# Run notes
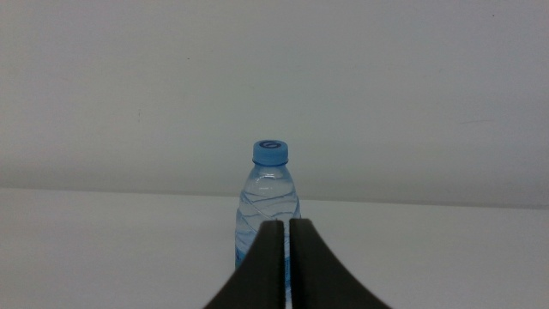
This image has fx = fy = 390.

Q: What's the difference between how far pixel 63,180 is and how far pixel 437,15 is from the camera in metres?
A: 0.120 m
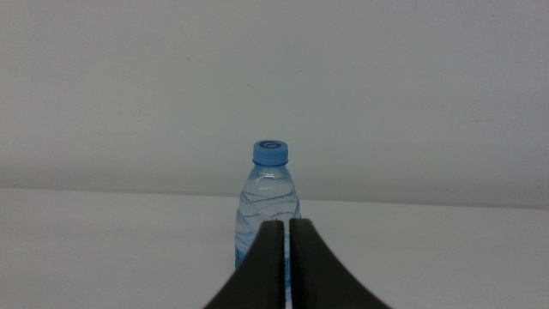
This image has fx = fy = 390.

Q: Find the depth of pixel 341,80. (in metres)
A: 0.584 m
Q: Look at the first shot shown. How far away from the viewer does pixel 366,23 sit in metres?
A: 0.552 m
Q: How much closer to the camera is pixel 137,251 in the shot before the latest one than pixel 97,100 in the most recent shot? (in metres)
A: 0.149 m
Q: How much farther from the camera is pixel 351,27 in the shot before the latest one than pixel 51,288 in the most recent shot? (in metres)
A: 0.159 m
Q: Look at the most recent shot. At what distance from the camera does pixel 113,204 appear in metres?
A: 0.570 m
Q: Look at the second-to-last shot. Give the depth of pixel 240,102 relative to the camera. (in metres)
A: 0.601 m
